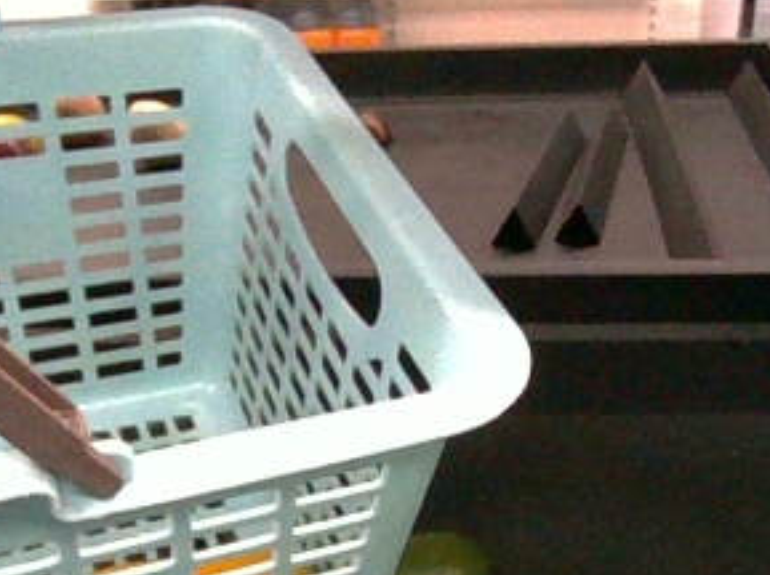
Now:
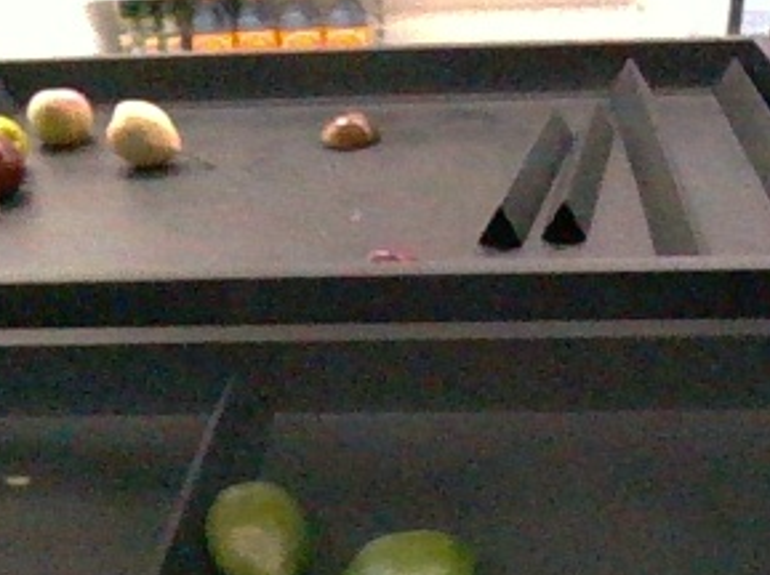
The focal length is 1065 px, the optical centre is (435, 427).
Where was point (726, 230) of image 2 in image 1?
[740, 234]
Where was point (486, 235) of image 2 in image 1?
[499, 237]
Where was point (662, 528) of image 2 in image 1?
[676, 532]
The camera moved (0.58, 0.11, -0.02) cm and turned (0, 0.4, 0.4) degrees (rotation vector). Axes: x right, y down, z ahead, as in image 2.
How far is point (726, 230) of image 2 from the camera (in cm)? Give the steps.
Same point in image 1: (740, 234)
Lens distortion: small
With the camera's turn undone = (740, 234) rotated by (0, -0.4, -0.4) degrees = (731, 232)
Parallax in x = 731 - 726 = 5 px, too small to triangulate
Estimated depth ≈ 111.4 cm
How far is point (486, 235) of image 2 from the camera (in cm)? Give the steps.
Same point in image 1: (499, 237)
Lens distortion: small
With the camera's turn undone = (499, 237) rotated by (0, -0.4, -0.4) degrees = (490, 237)
Parallax in x = 490 - 486 = 4 px, too small to triangulate
Estimated depth ≈ 113.0 cm
